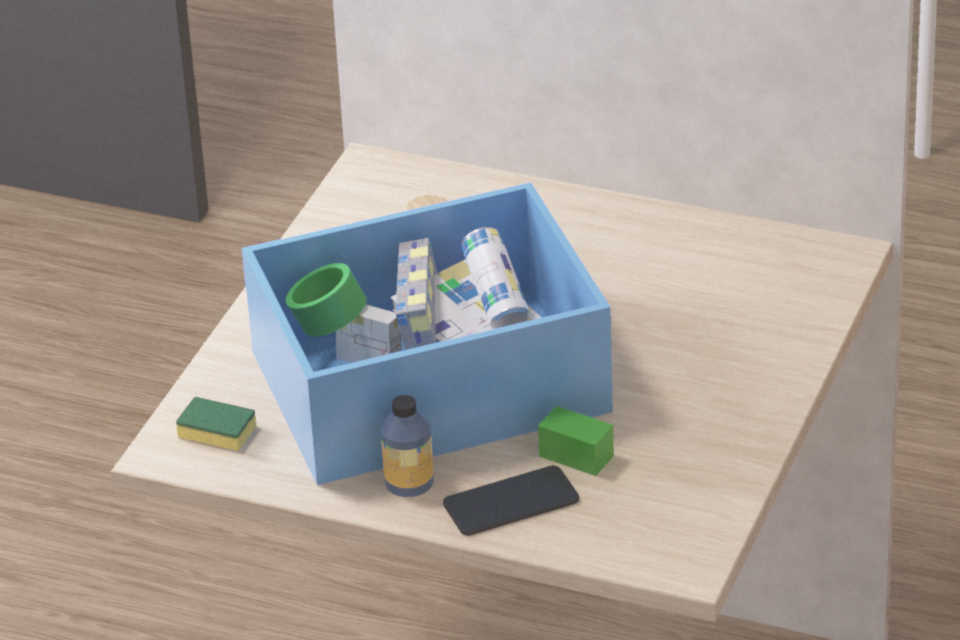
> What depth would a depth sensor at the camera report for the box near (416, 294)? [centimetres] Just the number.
441
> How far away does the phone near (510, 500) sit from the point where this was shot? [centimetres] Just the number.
430
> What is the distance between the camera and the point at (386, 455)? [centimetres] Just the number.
430
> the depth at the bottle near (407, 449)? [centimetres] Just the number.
428
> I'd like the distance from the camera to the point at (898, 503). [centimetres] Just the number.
544
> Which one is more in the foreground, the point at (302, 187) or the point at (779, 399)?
point at (779, 399)
